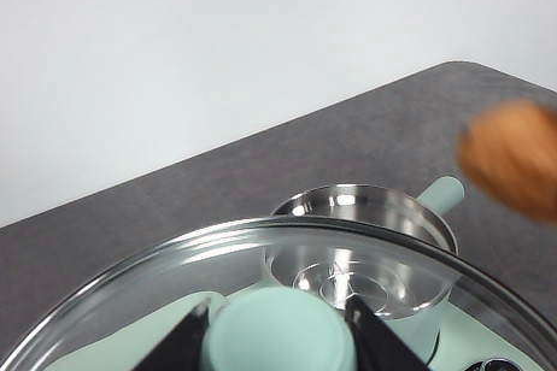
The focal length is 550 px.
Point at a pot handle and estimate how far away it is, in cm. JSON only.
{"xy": [444, 193], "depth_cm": 52.1}
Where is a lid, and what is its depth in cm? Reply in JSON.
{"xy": [98, 329], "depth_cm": 16.5}
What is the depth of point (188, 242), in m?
0.18
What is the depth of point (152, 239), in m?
0.66
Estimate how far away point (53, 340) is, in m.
0.16
